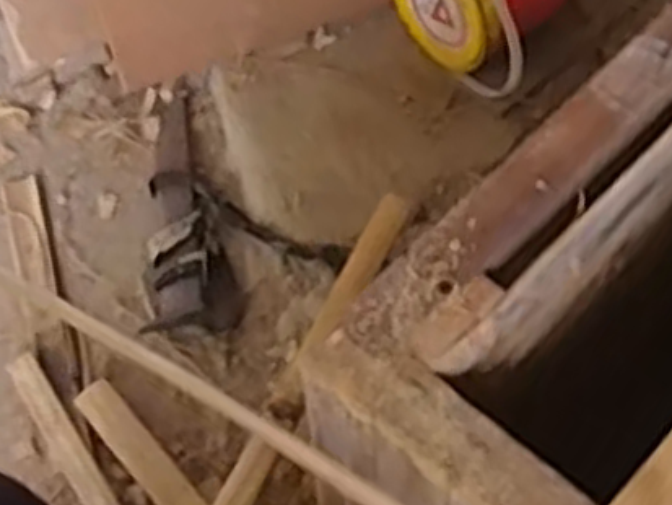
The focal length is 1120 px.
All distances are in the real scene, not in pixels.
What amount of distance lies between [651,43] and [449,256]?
221 mm

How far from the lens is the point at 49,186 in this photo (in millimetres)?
1225

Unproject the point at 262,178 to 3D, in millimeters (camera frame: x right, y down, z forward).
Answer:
(-78, -81, 1213)

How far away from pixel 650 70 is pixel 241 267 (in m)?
0.537

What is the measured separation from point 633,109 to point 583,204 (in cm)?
7.8

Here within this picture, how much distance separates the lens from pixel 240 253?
1.160m

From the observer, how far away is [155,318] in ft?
3.720

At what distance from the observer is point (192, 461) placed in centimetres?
106.4

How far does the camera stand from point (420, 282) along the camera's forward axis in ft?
2.104

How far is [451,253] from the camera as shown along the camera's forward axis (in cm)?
65.2

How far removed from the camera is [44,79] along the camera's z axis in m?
1.298

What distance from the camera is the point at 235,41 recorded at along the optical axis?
1.365 meters

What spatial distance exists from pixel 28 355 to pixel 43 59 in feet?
1.211

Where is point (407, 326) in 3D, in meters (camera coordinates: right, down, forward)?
(0.040, 0.040, 0.628)

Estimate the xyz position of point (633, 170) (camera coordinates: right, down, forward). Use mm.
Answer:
(186, -52, 696)

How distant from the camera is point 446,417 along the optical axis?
0.600 m
